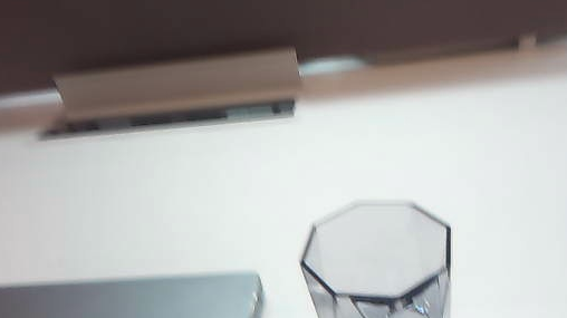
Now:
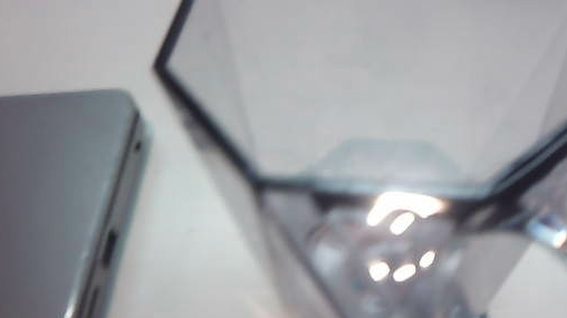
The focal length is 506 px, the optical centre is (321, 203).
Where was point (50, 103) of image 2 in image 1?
[218, 278]
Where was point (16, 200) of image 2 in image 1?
out of view
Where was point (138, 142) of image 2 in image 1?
[261, 299]
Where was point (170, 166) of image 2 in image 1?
[276, 312]
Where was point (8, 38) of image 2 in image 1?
[183, 245]
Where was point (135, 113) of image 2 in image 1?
[261, 283]
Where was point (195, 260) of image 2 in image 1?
out of view
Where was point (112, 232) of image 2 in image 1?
out of view
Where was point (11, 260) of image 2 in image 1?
out of view
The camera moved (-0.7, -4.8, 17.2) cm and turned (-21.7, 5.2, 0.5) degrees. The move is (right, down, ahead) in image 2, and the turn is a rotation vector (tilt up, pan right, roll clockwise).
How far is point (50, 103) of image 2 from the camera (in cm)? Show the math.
In image 1: (218, 278)
Lens distortion: small
Corrected for the turn = (218, 278) rotated by (21.7, -5.2, -0.5) degrees = (166, 84)
Shift in x = 166 − 50 = 116 px
Pixels from centre = 166 − 321 = -155 px
Depth = (focal length × move right − pixels from centre × move ahead) / shift = (506 × (-0.7) − (-155) × 17.2) / 116 = (-354.2 − (-2666)) / 116 = 2311.8 / 116 = 19.9 cm
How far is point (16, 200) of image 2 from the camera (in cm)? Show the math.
In image 1: out of view, so can't triangulate
Depth ≈ 17.9 cm
